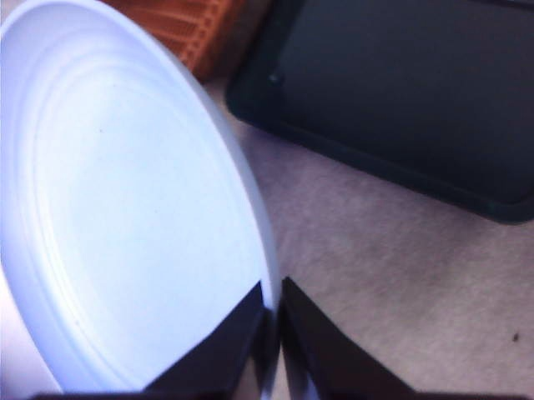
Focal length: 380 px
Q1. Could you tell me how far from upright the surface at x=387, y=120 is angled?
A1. 90 deg.

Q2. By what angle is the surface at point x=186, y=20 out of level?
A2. 3 deg.

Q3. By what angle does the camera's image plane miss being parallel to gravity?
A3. 65 deg.

